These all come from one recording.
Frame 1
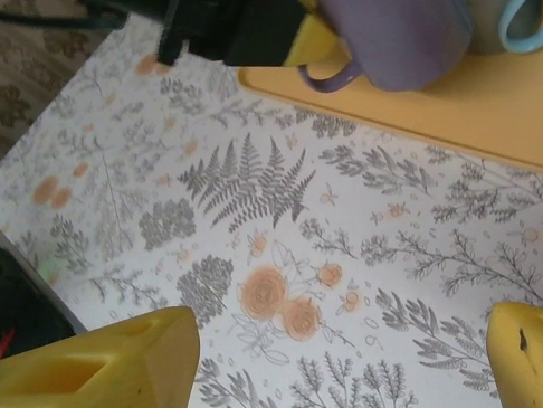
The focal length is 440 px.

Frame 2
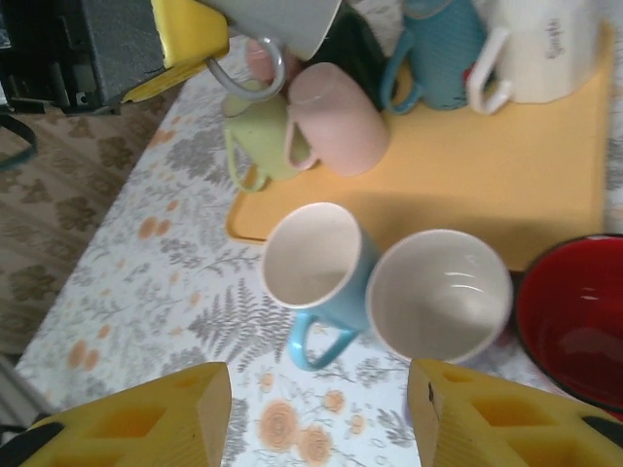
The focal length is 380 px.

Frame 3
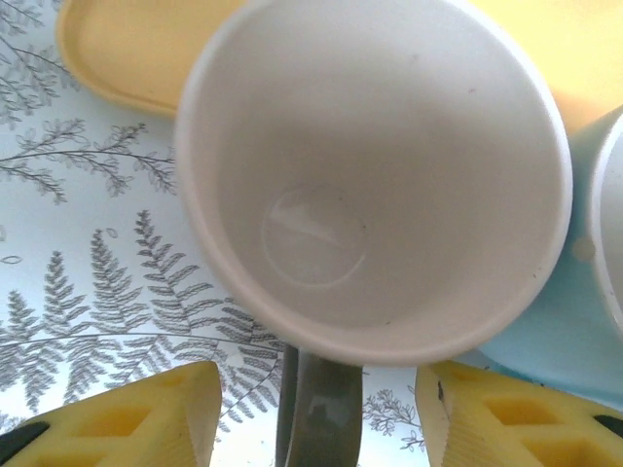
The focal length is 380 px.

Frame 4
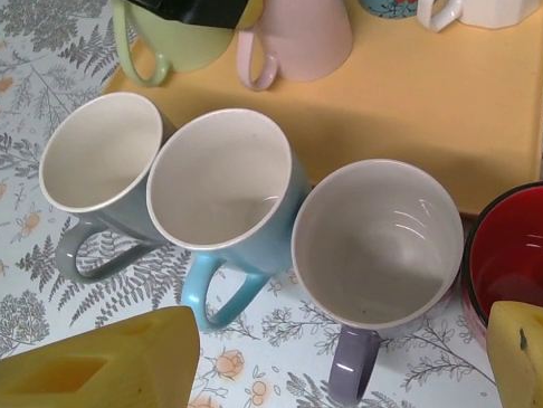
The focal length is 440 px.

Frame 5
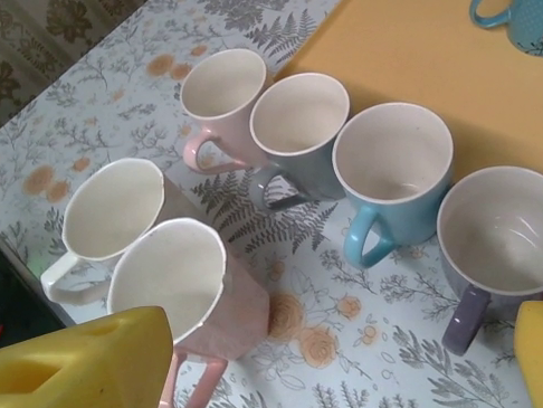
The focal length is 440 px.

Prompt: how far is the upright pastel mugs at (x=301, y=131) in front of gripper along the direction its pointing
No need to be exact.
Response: 29 centimetres.

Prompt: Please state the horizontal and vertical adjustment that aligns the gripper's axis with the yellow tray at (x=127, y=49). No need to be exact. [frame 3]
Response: Left by 9 centimetres, then up by 8 centimetres.

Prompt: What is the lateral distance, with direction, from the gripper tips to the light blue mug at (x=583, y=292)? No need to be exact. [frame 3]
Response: Right by 5 centimetres.

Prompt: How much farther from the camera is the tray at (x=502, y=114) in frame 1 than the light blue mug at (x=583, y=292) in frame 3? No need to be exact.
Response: 26 centimetres.

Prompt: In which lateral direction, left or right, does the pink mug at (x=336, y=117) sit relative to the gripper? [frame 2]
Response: Right.

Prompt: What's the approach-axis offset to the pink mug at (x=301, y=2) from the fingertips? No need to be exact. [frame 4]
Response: 27 centimetres.

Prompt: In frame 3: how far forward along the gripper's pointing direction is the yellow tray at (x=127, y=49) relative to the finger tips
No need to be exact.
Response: 12 centimetres.

